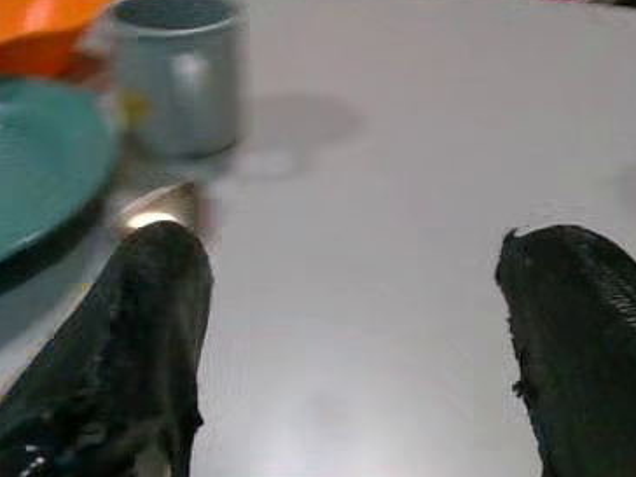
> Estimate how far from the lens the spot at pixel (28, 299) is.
Close to 0.299 m.
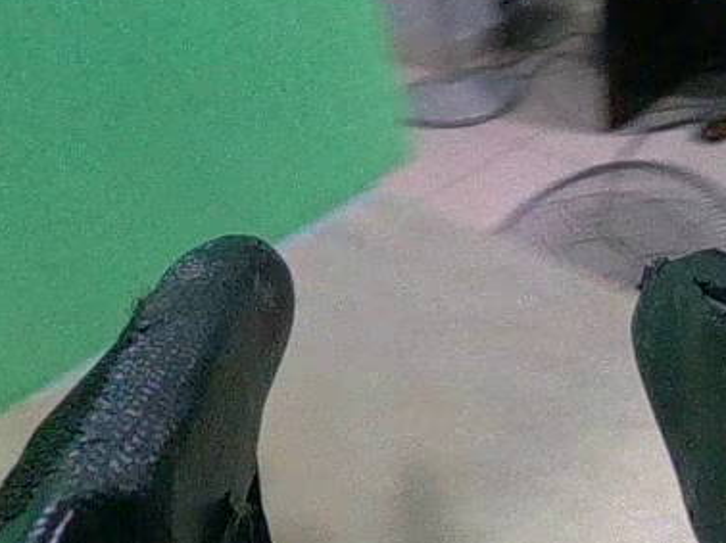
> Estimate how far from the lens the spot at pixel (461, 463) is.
Close to 0.283 m.
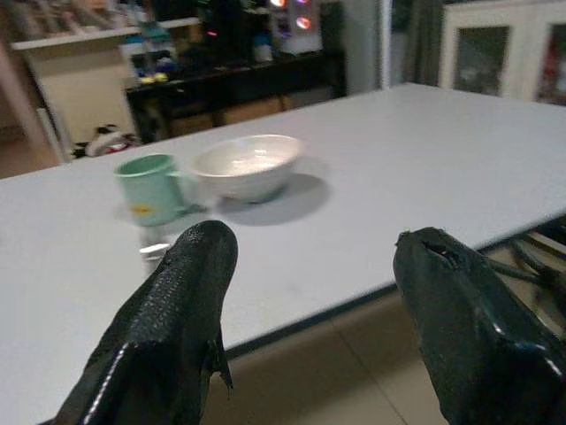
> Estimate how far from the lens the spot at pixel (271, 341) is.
Close to 0.301 m.
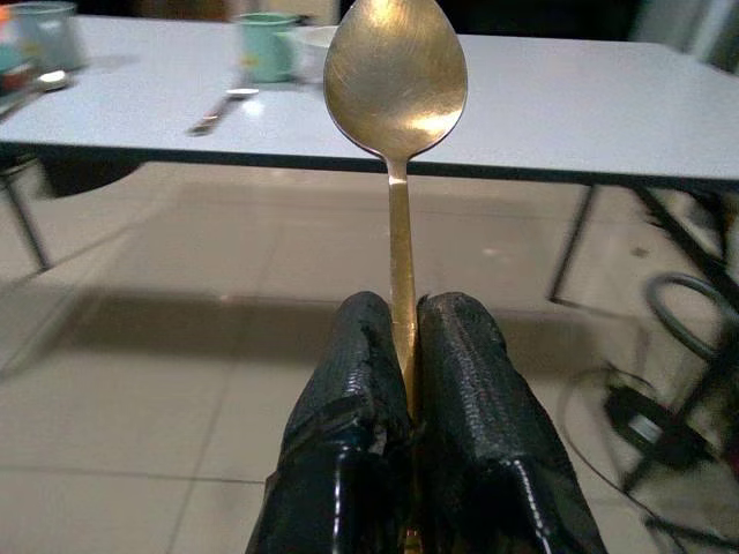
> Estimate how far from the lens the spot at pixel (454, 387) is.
Close to 0.067 m.
